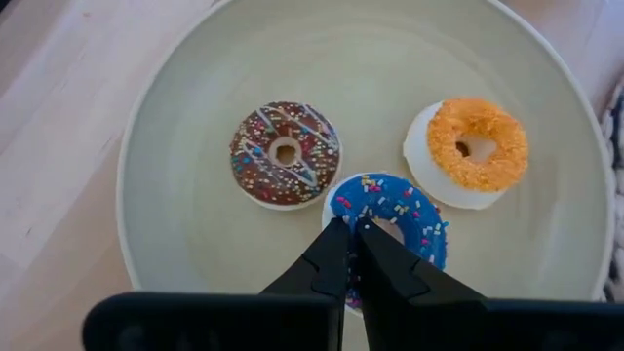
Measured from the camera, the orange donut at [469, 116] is 13.0 cm away.
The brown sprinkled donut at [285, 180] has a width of 4.5 cm.
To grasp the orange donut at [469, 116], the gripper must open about 4.1 cm.
